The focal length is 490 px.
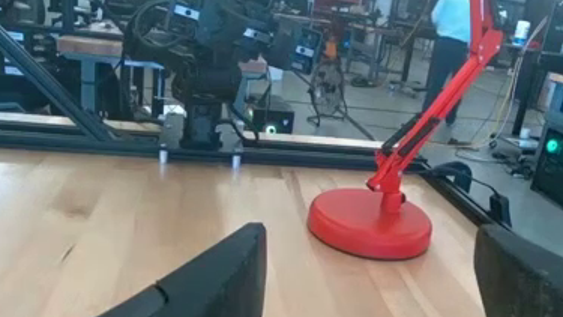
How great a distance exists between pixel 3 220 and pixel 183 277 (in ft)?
1.644

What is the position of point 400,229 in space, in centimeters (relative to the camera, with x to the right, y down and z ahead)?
(13.3, 7.9, 53.1)

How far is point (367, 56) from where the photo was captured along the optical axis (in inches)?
185.22

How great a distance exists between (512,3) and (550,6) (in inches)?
12.03

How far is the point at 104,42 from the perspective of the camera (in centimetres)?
191.6

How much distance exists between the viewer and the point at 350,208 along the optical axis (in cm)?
57.3

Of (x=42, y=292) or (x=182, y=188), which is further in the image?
(x=182, y=188)

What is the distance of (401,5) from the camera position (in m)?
4.580

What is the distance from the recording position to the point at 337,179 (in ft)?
2.393

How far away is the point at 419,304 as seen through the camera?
43.8 centimetres

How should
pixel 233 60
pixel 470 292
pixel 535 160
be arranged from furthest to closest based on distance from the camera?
pixel 535 160 > pixel 233 60 > pixel 470 292

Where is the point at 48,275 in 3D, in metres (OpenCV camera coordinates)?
(-0.197, 0.100, 0.427)

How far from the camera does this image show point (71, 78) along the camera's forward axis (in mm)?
1961

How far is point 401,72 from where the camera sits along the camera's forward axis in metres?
4.719

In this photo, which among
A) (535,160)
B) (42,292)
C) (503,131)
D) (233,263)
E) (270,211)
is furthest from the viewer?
(503,131)

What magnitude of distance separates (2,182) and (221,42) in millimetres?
303

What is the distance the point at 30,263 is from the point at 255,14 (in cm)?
35.8

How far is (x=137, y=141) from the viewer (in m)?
0.741

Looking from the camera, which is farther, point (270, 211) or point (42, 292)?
point (270, 211)

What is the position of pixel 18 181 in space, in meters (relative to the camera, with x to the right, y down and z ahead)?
(-0.309, 0.027, 0.602)

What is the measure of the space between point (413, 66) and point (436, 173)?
4.259 meters

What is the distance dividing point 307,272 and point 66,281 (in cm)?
21.1

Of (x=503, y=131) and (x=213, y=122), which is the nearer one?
(x=213, y=122)
